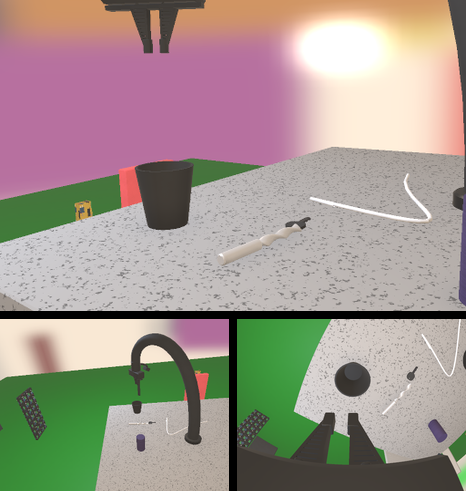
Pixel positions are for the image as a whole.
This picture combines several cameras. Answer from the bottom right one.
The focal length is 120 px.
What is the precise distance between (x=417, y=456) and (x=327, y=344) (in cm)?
66.9

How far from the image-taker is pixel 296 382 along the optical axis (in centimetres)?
133.3

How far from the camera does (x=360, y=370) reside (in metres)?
0.307

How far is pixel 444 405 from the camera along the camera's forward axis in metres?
0.355

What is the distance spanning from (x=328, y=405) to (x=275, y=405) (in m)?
1.593

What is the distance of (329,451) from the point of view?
6.577 ft

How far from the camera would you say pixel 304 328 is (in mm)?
998

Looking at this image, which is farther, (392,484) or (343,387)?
(343,387)

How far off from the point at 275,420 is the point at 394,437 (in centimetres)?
194.8

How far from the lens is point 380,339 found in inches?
10.37

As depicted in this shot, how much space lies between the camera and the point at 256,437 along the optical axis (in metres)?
1.938

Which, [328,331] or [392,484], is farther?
[328,331]

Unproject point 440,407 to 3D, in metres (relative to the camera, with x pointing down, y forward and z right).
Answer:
(0.008, 0.360, 0.345)

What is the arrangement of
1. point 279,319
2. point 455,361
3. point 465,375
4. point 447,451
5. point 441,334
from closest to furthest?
point 441,334 < point 455,361 < point 465,375 < point 279,319 < point 447,451

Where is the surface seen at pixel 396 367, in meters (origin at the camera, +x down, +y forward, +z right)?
(-0.108, 0.299, 0.129)

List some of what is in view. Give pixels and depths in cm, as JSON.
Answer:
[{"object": "cylinder", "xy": [437, 431], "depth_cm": 34.3}, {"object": "key", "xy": [411, 374], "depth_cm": 30.4}, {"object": "cup", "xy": [352, 379], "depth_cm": 32.2}]

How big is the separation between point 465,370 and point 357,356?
415 millimetres

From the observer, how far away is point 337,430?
430mm
